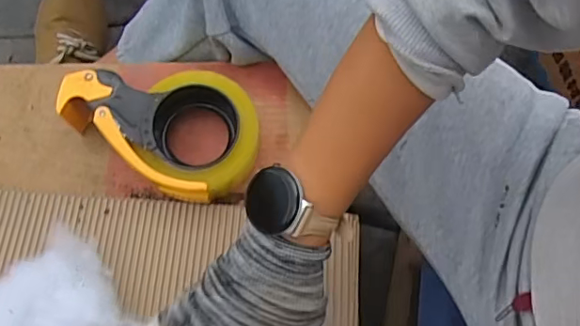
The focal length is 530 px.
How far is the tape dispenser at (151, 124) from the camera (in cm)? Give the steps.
Endpoints: (55, 110), (257, 115)
Actual size ≈ 18.5 cm
Size in pixels = √((257 - 55)² + (115 - 110)²) = 202 px
Distance = focal length · actual size / size in pixels = 530 · 18.5 / 202 = 48.5 cm
